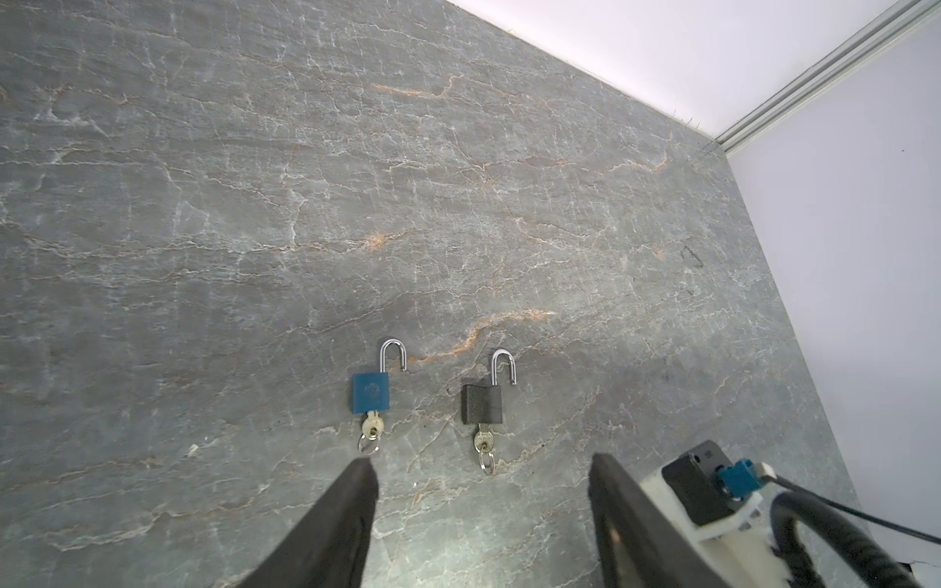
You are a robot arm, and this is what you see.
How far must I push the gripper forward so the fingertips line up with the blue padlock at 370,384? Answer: The blue padlock at 370,384: 12.0 cm.
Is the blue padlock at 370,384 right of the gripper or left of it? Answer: Left, no doubt.
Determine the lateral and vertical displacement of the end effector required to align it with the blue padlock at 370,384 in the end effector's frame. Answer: Shift 7.2 cm left and 7.3 cm down.
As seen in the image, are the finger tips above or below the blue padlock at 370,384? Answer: In the image, the finger tips are below the blue padlock at 370,384.
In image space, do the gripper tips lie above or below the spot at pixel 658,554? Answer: In the photo, the gripper tips are above the spot at pixel 658,554.
